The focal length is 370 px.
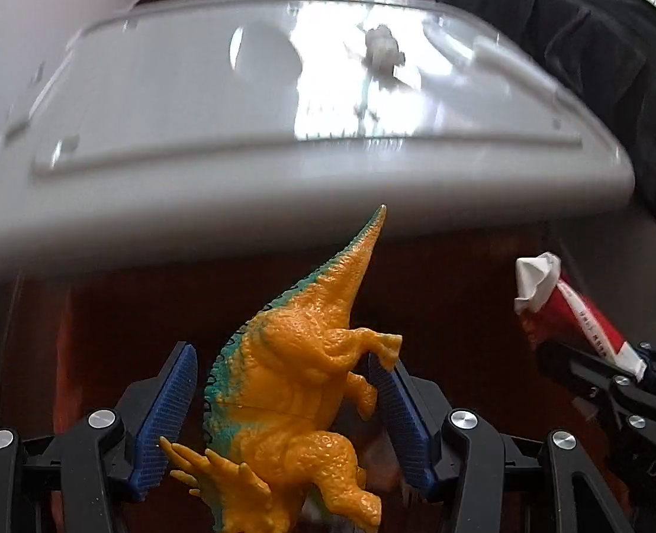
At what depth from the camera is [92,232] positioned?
6.70 inches

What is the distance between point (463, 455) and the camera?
0.221ft

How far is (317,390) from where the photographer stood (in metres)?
0.088

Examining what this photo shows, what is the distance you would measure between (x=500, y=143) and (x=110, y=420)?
31.0 centimetres

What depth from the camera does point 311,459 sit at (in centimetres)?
7.4

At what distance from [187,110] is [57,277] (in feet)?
0.503

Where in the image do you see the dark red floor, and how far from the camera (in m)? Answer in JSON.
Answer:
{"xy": [449, 303], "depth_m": 0.314}

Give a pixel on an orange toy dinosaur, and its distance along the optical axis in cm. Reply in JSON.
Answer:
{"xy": [295, 391], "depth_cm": 8.7}

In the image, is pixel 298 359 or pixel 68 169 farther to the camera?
pixel 68 169

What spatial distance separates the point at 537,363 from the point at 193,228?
0.184 meters

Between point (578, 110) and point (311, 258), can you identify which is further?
point (578, 110)

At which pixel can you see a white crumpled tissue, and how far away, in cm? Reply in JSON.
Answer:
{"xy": [385, 47], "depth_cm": 30.1}

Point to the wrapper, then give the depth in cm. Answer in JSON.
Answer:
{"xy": [572, 308], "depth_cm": 13.5}

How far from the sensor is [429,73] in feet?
1.067

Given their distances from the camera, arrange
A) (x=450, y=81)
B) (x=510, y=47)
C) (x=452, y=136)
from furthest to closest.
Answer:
(x=510, y=47), (x=450, y=81), (x=452, y=136)

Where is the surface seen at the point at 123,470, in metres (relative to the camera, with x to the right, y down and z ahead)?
(-0.040, 0.042, 0.057)

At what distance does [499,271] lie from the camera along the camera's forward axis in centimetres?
28.5

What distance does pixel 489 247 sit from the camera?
0.860 feet

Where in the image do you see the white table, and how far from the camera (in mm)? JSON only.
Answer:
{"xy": [282, 185], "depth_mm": 195}

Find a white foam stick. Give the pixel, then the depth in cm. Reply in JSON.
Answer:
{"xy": [501, 54], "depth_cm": 35.9}

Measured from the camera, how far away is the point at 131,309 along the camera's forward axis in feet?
0.733

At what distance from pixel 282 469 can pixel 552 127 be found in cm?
38.2

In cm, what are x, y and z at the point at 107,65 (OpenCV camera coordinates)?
(-22.4, -21.3, 28.7)
